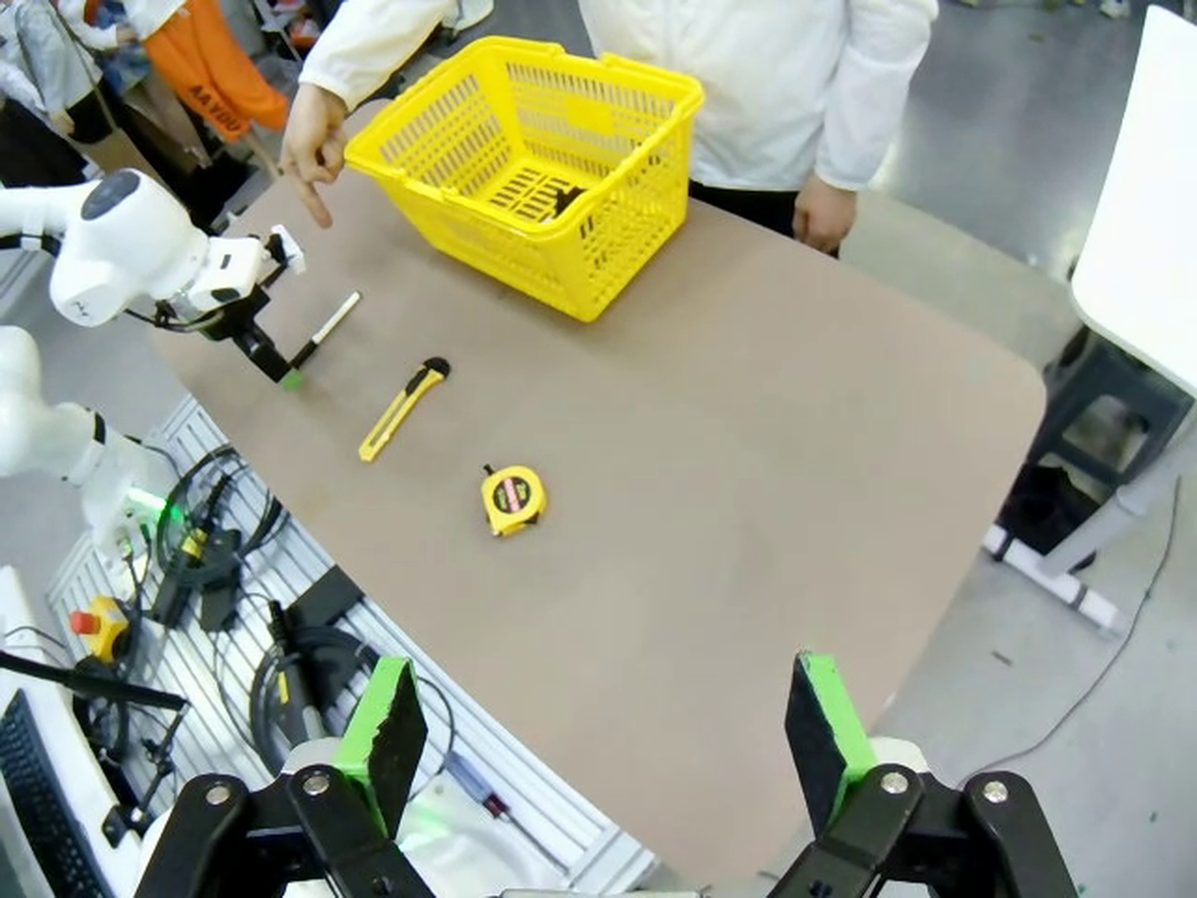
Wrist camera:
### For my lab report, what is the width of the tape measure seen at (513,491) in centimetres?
6.1 cm

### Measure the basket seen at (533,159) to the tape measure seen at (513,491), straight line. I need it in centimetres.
49.5 cm

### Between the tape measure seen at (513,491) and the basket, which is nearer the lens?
the tape measure

